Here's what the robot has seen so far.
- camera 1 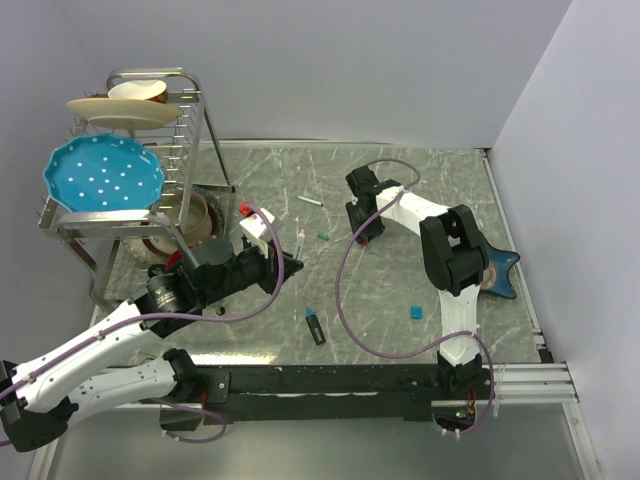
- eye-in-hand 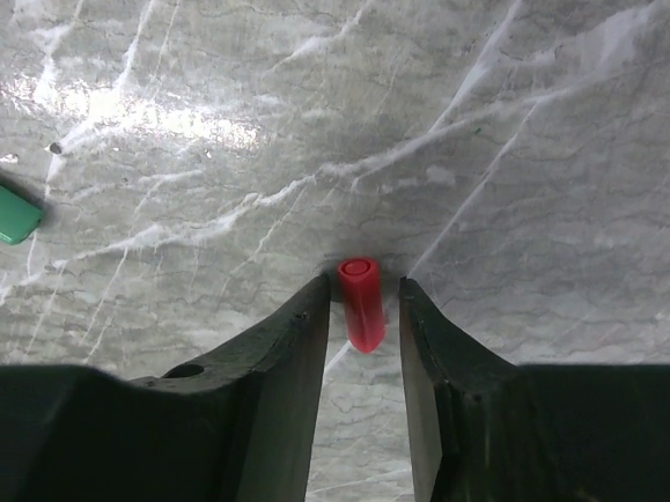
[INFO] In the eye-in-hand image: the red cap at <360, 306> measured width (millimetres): 12
